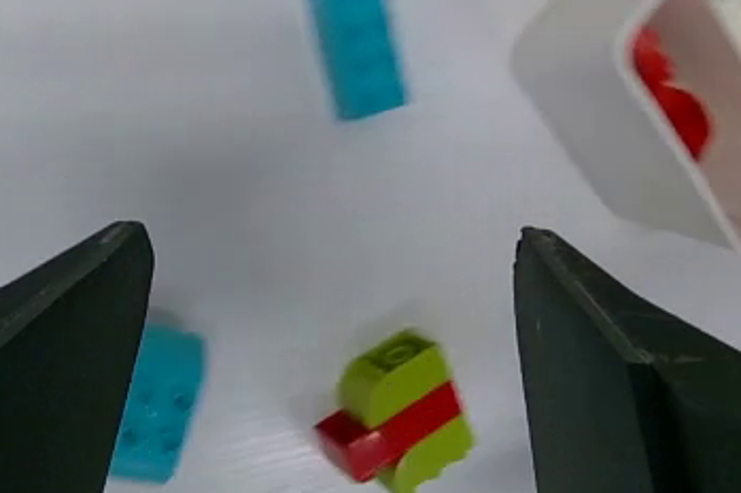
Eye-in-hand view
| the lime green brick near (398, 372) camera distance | 38.1 cm. |
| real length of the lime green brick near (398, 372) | 5.2 cm. |
